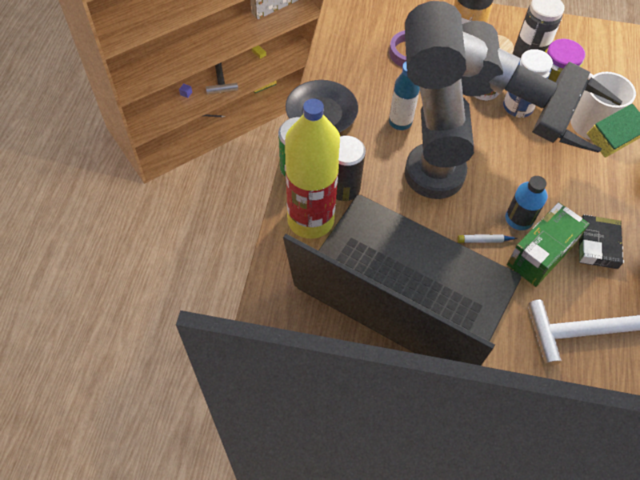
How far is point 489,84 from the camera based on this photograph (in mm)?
1209

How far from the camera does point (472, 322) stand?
1.166 metres

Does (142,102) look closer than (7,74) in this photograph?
Yes

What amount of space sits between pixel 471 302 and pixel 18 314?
1.592 meters

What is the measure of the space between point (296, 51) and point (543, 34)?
1.274 m

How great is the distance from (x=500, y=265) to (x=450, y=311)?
0.449 feet

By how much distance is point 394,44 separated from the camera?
1.487 metres

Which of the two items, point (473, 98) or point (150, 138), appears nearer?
point (473, 98)

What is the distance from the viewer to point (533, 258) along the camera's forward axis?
1168 mm

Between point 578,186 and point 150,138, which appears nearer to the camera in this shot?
point 578,186

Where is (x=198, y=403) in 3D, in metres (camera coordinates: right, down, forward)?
(-0.368, 0.493, 2.053)

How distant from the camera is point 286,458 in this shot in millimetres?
1327

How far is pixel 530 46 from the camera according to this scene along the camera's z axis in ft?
4.723

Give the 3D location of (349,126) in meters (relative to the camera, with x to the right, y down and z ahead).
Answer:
(0.059, -0.229, 1.370)

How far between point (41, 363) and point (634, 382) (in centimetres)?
169.8

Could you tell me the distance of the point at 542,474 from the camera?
1.086 m

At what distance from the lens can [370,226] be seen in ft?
4.136
